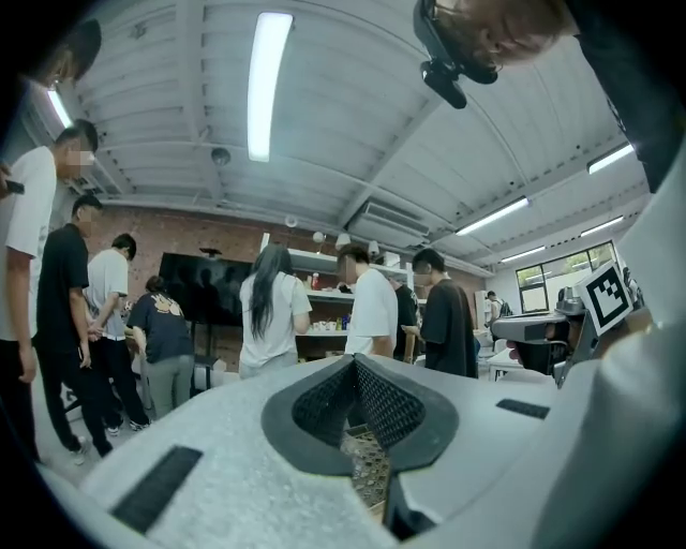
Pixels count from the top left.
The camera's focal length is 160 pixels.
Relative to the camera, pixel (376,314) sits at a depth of 0.75 m.
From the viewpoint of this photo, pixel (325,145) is 1.41 m away.
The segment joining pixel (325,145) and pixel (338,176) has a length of 0.45 m.
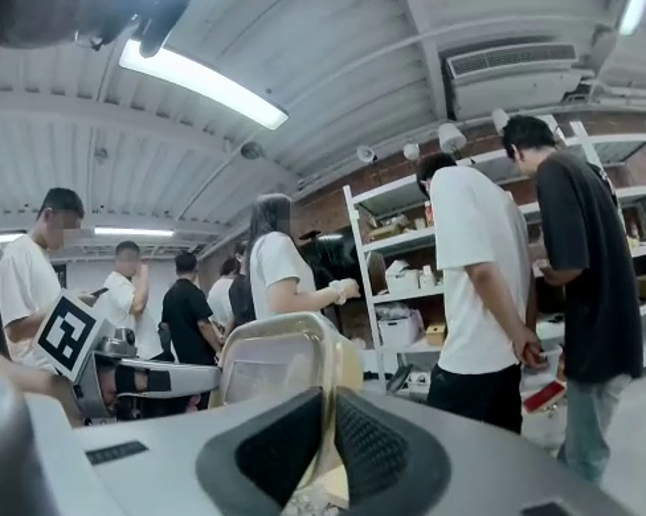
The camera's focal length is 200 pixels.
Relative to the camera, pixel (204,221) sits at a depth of 3.37 m.
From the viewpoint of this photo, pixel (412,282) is 1.35 m away.
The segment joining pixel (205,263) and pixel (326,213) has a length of 3.22 m.
